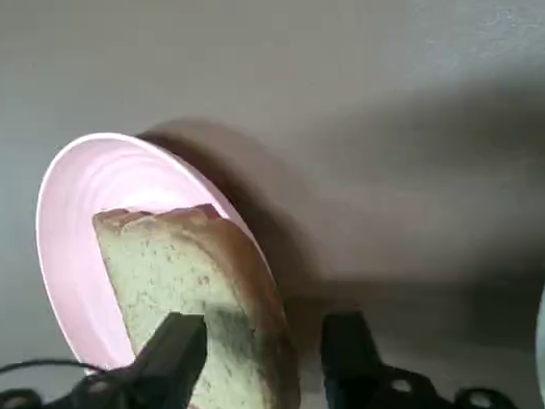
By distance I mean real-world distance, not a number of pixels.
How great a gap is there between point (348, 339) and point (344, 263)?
67mm

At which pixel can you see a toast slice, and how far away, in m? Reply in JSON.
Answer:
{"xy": [200, 306], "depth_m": 0.175}

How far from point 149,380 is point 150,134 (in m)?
0.159

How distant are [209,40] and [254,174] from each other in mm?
68

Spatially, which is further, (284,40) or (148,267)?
(148,267)

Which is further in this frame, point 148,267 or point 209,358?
point 148,267

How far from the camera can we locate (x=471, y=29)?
133 mm

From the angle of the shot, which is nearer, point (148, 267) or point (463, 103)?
point (463, 103)

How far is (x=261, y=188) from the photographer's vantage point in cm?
20.0

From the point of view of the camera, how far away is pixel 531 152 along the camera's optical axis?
0.132 m

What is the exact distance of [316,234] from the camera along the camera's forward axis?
18.9 cm

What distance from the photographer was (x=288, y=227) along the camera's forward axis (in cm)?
19.6

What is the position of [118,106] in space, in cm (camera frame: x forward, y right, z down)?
(24.3, -9.2, -5.8)

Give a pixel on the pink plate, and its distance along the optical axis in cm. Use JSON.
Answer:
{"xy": [75, 218], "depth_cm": 26.8}

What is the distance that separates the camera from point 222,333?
0.168 metres

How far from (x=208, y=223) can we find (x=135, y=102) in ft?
0.343

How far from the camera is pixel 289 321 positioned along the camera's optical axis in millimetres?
211

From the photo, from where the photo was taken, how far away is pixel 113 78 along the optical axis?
0.239 meters

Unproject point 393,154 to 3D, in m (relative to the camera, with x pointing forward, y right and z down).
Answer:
(0.159, 0.049, -0.020)
